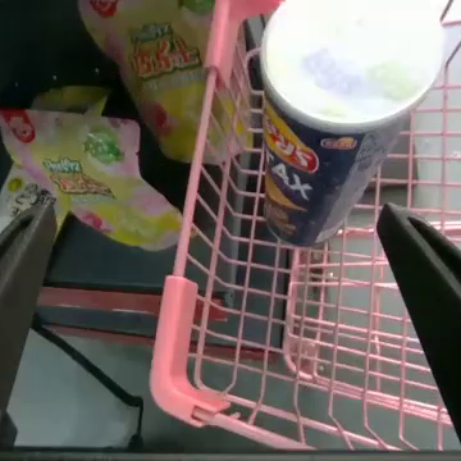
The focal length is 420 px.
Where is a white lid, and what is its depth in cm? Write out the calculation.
Pixel: (351, 50)
Opposite edges: (263, 64), (441, 64)
Span in the image = 441 - 263 = 178 px
Real span ≈ 6.9 cm
Depth = focal length · real span / span in the image = 420 · 6.9 / 178 = 16.3 cm
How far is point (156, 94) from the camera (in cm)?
45.1
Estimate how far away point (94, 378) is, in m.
1.102
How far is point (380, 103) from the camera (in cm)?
16.8
